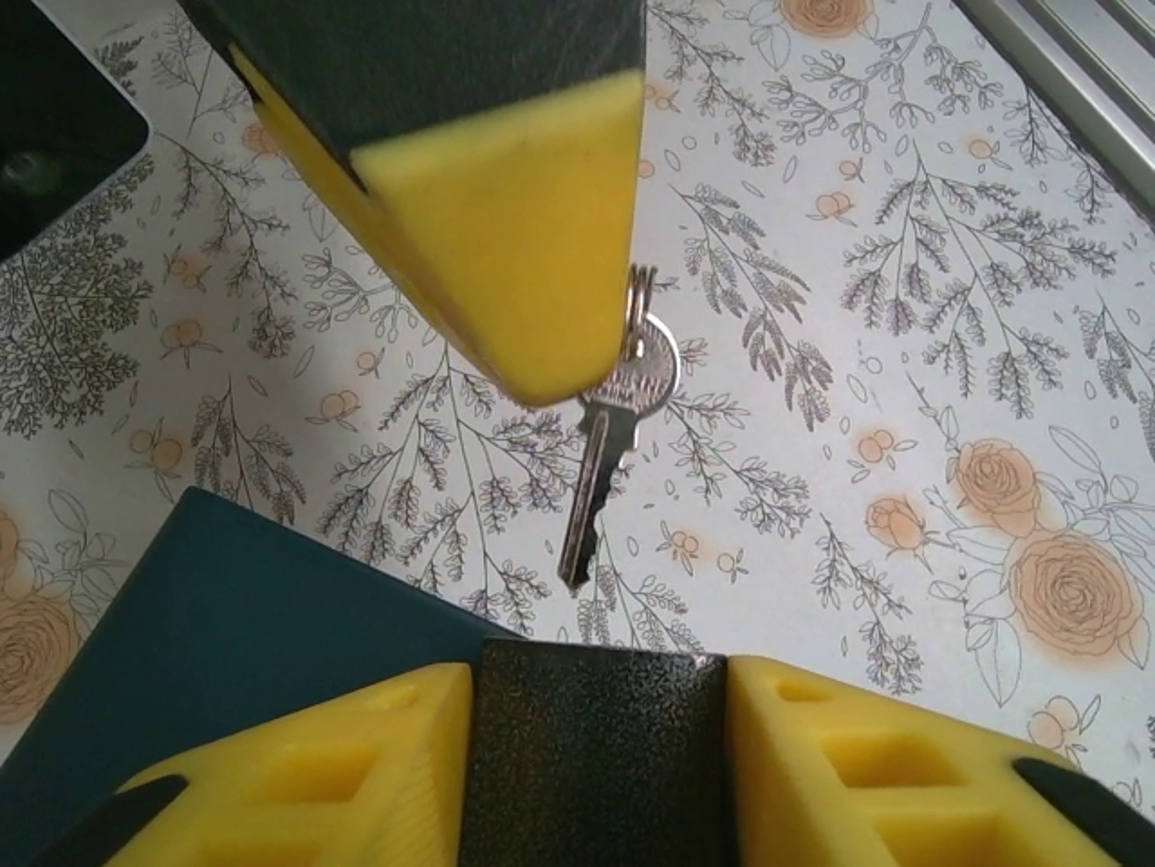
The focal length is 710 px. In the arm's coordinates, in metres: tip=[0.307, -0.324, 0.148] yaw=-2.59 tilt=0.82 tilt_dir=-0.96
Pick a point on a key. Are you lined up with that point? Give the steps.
Key: at (639, 387)
Going straight down, the gripper lands at: (597, 692)
Error right in the image ≈ 0.007 m
Error up in the image ≈ 0.040 m
Image right, in the arm's axes = (cos(yaw), sin(yaw)) = (cos(-2.59), sin(-2.59)) = (-0.852, -0.524)
Image up, in the arm's axes = (-sin(yaw), cos(yaw)) = (0.524, -0.852)
Move = error right · image right + error up · image up = 0.007 · (-0.852, -0.524) + 0.040 · (0.524, -0.852) = (0.015, -0.038) m
New position = tip + move = (0.307, -0.324) + (0.015, -0.038) = (0.322, -0.362) m
Length of the move = √(0.015² + (-0.038)²) = 0.041 m
Lined up (within 0.02 m)? 0.041 ≥ 0.02, so no
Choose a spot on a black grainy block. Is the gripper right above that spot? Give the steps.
Black grainy block: at (600, 759)
Going straight down, the gripper lands at: (597, 692)
Error right in the image ≈ 0.001 m
Error up in the image ≈ -0.008 m
Image right, in the arm's axes = (cos(yaw), sin(yaw)) = (cos(-2.59), sin(-2.59)) = (-0.852, -0.524)
Image up, in the arm's axes = (-sin(yaw), cos(yaw)) = (0.524, -0.852)
Move = error right · image right + error up · image up = 0.001 · (-0.852, -0.524) + (-0.008) · (0.524, -0.852) = (-0.005, 0.006) m
New position = tip + move = (0.307, -0.324) + (-0.005, 0.006) = (0.302, -0.318) m
Length of the move = √((-0.005)² + 0.006²) = 0.008 m
Lined up (within 0.02 m)? 0.008 < 0.02, so yes
